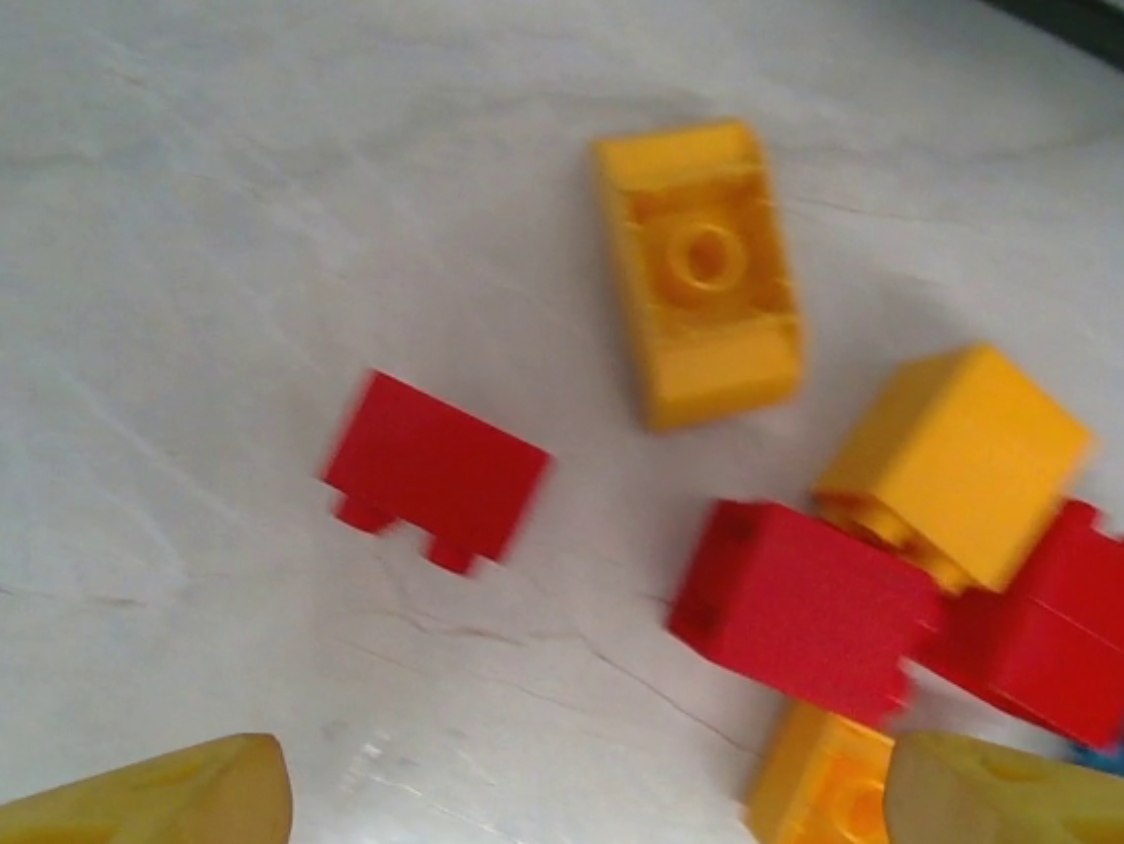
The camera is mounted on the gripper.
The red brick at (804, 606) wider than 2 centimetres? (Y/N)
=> Y.
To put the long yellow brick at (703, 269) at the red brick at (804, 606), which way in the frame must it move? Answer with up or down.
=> Down.
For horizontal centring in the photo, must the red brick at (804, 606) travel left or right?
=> Left.
